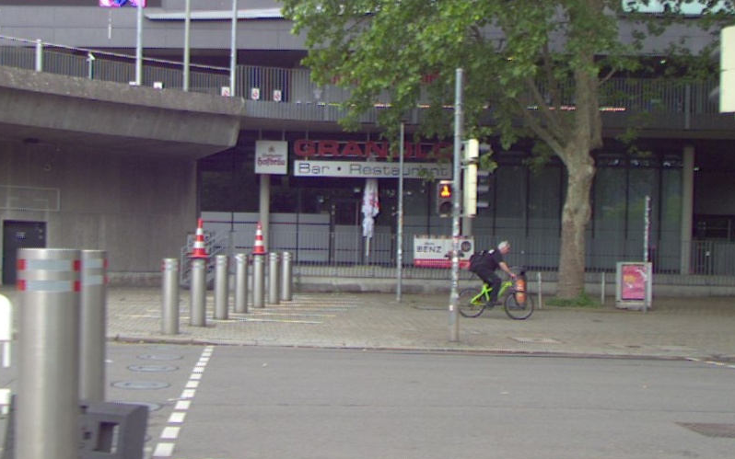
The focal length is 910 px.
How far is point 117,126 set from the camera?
27.8 metres

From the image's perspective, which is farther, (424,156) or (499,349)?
(424,156)

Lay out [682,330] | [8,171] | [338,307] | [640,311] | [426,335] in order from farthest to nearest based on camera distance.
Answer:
1. [8,171]
2. [640,311]
3. [338,307]
4. [682,330]
5. [426,335]

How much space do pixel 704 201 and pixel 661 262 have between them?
14549 millimetres

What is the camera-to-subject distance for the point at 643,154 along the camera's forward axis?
36.8 metres

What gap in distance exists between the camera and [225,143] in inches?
1358

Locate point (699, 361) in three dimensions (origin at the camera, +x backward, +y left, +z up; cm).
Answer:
(-1354, -457, -179)

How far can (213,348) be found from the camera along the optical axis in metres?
13.0

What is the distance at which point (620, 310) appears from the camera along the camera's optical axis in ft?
73.5

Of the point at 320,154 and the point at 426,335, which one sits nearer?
the point at 426,335

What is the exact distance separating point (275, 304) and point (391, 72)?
28.3 feet

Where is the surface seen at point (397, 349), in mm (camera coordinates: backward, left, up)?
(-13805, -410, -1751)

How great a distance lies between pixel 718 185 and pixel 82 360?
44.4 m

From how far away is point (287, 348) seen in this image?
44.3 feet

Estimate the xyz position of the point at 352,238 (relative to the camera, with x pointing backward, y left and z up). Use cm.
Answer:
(-3514, 69, -34)

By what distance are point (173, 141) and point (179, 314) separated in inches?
574

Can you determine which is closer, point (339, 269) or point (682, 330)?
point (682, 330)

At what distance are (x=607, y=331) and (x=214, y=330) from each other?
7702 mm

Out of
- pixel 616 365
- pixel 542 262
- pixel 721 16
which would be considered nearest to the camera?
pixel 721 16

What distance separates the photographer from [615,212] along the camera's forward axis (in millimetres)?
36656

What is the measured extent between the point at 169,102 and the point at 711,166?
28.0m

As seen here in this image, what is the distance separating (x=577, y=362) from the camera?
12741mm

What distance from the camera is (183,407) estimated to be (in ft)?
26.0
